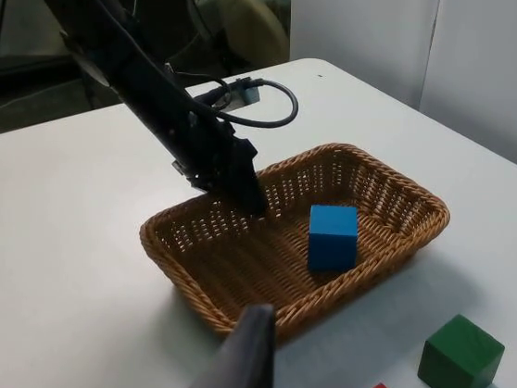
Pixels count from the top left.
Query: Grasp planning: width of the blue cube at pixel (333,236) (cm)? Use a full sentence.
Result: Width-wise, the blue cube at pixel (333,236) comes in at 5.0cm.
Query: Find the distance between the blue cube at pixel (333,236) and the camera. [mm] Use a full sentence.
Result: Looking through the camera, the blue cube at pixel (333,236) is about 583mm away.
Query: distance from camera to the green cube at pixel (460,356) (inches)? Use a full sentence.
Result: Seen from the camera, the green cube at pixel (460,356) lies at a depth of 18.9in.
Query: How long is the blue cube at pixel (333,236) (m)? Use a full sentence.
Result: The estimate for the length of the blue cube at pixel (333,236) is 0.072m.
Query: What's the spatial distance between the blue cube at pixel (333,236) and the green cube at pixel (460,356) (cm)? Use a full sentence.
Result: A string stretched from the blue cube at pixel (333,236) to the green cube at pixel (460,356) would measure 17.2cm.
